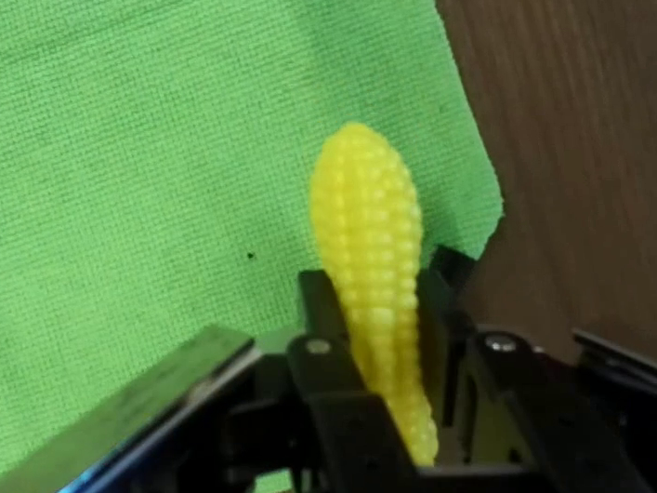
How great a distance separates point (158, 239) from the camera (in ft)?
0.64

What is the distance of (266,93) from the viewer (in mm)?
197

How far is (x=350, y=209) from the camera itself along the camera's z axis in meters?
0.16

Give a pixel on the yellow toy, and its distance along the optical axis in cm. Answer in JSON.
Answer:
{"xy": [369, 223], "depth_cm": 16.1}

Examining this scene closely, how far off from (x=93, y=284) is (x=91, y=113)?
5.0cm

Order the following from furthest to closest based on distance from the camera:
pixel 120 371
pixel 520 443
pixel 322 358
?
1. pixel 120 371
2. pixel 322 358
3. pixel 520 443

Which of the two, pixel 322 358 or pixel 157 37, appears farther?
pixel 157 37

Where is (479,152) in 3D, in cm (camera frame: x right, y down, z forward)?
(4.3, -2.7, 20.0)

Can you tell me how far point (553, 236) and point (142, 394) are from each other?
13.6 centimetres

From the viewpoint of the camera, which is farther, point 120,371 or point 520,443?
point 120,371

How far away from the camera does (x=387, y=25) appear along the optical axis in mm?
198

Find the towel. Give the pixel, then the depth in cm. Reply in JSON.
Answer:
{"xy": [40, 185], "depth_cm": 19.5}

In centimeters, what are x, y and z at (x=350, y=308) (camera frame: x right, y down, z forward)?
(0.5, 1.4, 16.0)

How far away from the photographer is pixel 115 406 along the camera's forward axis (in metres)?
0.10

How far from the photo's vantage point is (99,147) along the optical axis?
19.5 cm

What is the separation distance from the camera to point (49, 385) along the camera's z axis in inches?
7.68

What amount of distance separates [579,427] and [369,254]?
0.07 meters

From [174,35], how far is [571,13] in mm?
114

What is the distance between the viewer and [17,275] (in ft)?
0.64
